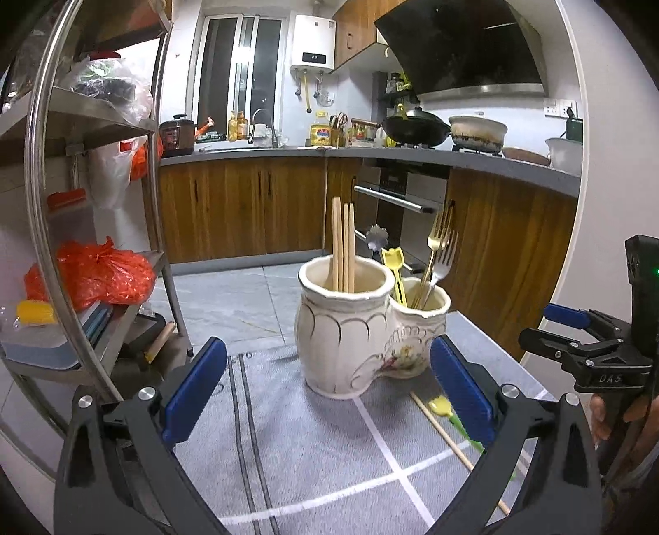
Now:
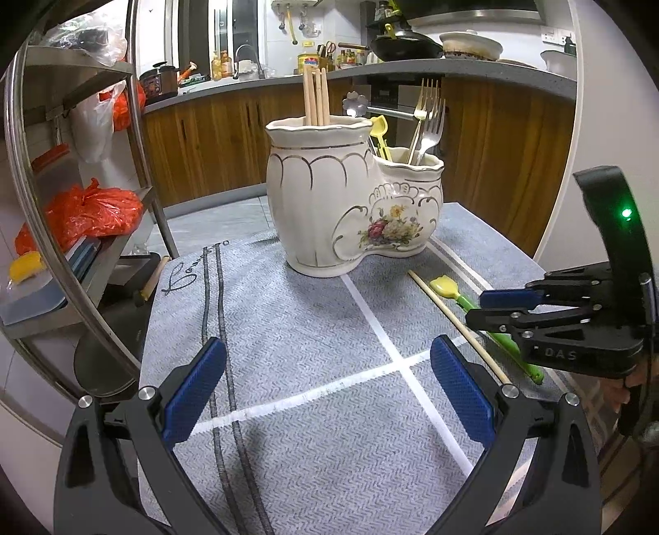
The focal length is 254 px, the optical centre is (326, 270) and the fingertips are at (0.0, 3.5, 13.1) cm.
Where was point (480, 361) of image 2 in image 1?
[462, 467]
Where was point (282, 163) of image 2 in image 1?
[314, 317]
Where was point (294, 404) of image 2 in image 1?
[317, 504]
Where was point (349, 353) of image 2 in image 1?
[360, 466]
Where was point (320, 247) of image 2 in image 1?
[339, 382]
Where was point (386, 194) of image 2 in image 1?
[399, 338]
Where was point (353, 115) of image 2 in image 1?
[373, 250]
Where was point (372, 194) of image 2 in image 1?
[387, 342]
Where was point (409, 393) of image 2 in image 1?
[405, 495]
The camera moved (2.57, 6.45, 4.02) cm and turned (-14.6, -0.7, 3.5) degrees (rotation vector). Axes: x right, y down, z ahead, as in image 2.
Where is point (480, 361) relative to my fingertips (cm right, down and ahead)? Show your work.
Match in image 1: (462, 467)
Lens distortion: too large to triangulate
Depth by eye ≈ 15.7 cm
Right of the camera ≈ 11.6 cm
Down from the camera ≈ 6.9 cm
Offset = (right, down, depth) - fingertips = (11.6, 6.9, 15.7) - (0.0, 3.5, 13.1) = (11.6, 3.4, 2.6) cm
If I closed now, would that point be between the fingertips? no
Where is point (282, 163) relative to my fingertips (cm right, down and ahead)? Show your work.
Match in image 1: (314, 317)
Lens distortion: too large to triangulate
Depth by eye ≈ 17.2 cm
Right of the camera ≈ -3.2 cm
Down from the camera ≈ -7.8 cm
Offset = (right, down, depth) - fingertips = (-3.2, -7.8, 17.2) - (0.0, 3.5, 13.1) = (-3.2, -11.3, 4.1) cm
If I closed now, would that point be between the fingertips? no
